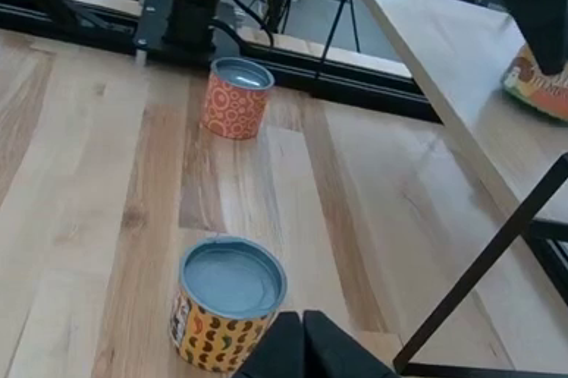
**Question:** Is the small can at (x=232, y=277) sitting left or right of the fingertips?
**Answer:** Left.

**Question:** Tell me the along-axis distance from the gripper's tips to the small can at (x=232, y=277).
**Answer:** 16.9 cm.

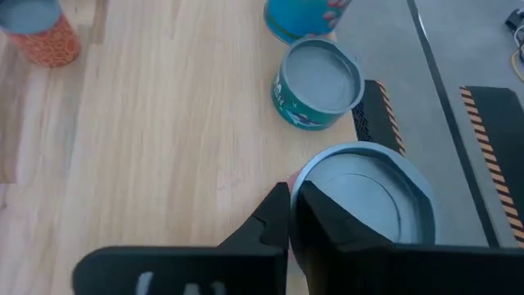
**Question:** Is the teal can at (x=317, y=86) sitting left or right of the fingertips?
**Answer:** Right.

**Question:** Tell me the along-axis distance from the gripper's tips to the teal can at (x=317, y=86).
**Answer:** 9.9 cm.

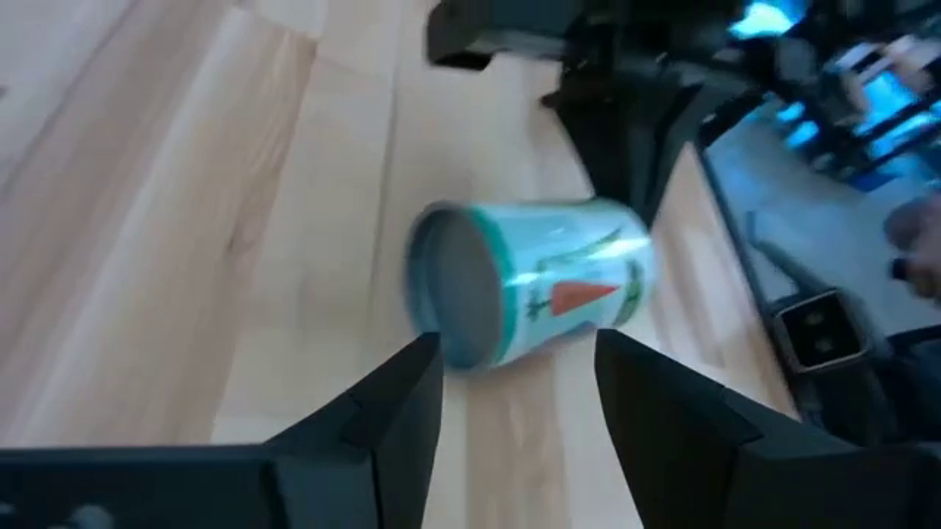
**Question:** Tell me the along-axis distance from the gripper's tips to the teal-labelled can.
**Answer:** 5.2 cm.

